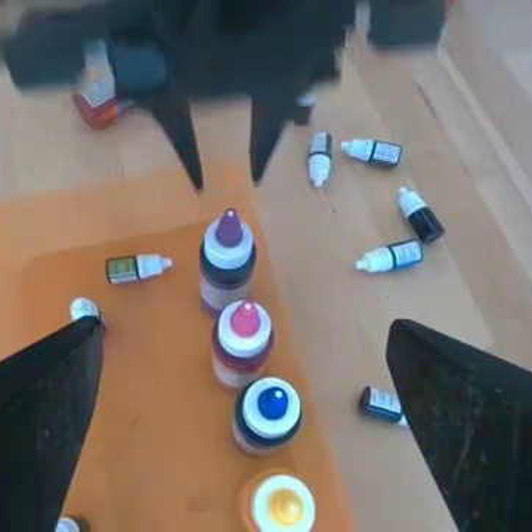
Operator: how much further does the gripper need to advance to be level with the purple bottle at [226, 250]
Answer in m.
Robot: 0.165 meters.
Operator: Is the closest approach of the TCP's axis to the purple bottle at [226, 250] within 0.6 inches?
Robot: No.
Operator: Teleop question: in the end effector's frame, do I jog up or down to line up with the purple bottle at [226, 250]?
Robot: Down.
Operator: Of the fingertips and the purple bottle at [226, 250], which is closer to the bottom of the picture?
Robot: The fingertips.
